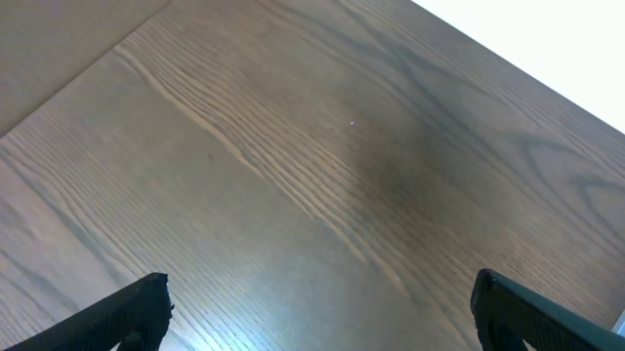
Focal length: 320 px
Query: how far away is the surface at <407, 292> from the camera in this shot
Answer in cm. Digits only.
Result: 35.9
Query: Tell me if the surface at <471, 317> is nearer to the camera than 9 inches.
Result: No
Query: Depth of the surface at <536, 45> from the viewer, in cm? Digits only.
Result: 41.3
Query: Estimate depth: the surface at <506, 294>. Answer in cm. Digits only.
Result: 8.0
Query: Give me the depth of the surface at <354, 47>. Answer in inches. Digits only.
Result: 18.0
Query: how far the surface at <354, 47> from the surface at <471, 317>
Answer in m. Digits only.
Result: 0.380
